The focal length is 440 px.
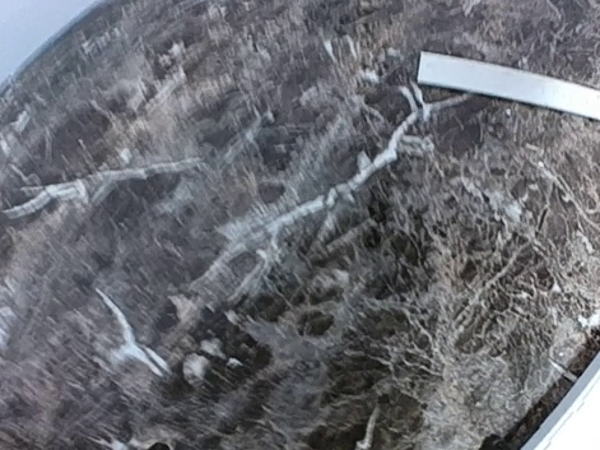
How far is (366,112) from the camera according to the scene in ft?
0.923

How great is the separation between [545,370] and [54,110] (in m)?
0.409

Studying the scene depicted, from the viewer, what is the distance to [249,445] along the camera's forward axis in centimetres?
20.2

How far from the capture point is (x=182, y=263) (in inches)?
9.90

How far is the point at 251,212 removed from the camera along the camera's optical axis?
10.23 inches

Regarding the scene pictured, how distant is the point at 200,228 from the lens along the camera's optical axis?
10.23 inches

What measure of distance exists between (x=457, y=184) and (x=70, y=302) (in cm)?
25.2

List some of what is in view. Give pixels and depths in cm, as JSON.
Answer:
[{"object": "remote", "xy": [582, 422], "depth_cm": 16.1}]

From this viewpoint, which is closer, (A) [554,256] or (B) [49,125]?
(A) [554,256]

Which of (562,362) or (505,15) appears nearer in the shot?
(562,362)

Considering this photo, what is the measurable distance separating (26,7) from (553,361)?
0.554 metres

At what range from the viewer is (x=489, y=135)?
0.858ft

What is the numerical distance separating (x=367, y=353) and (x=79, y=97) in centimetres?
30.8

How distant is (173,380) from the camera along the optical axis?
0.221m

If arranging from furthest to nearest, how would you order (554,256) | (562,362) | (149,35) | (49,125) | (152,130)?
(149,35) > (49,125) > (152,130) > (554,256) > (562,362)

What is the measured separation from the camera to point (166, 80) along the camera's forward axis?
322 mm

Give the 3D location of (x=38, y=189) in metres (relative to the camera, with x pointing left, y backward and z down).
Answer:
(0.201, -0.295, -0.028)

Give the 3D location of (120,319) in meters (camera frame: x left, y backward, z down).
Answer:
(0.107, -0.241, 0.055)
